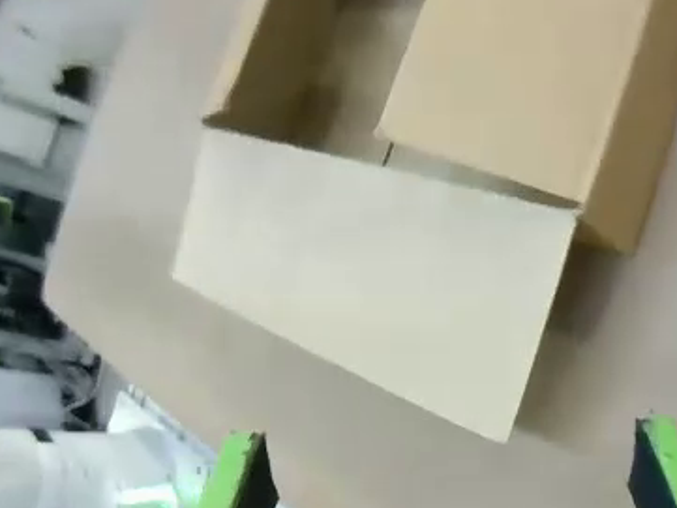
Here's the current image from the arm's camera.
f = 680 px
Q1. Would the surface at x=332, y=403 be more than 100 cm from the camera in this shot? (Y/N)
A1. N.

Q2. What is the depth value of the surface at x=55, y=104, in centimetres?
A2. I'd estimate 199.0 cm.

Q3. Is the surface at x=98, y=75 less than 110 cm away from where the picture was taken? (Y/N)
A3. N.

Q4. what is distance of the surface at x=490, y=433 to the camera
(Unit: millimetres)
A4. Estimated at 354 mm.

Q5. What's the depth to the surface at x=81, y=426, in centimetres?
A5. Somewhere near 232.0 cm.

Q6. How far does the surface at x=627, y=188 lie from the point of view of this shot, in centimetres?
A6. It's 36.9 cm away.

